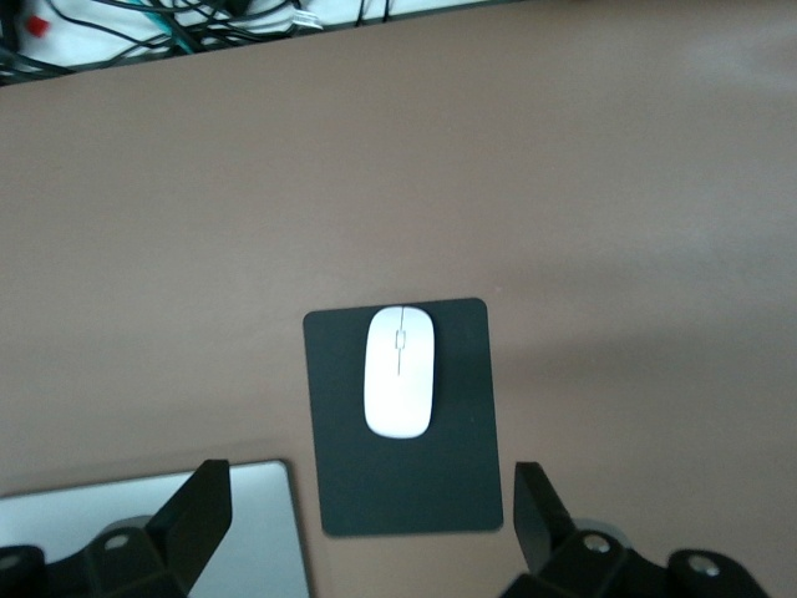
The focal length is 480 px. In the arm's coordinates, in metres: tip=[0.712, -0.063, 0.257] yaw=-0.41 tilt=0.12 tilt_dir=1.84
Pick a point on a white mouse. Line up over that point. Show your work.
White mouse: at (400, 349)
Where the gripper would land: (412, 381)
Gap right in the image ≈ -0.009 m
Gap up in the image ≈ 0.026 m
Image right, in the arm's axes = (cos(yaw), sin(yaw)) = (cos(-0.41), sin(-0.41)) = (0.917, -0.399)
Image up, in the arm's axes = (-sin(yaw), cos(yaw)) = (0.399, 0.917)
Move = gap right × image right + gap up × image up = -0.009 × (0.917, -0.399) + 0.026 × (0.399, 0.917) = (0.002, 0.027) m
New position = tip + move = (0.712, -0.063) + (0.002, 0.027) = (0.714, -0.036) m
Distance to move = √(0.002² + 0.027²) = 0.027 m
Lined up already (within 0.02 m)? 0.027 ≥ 0.02, so no
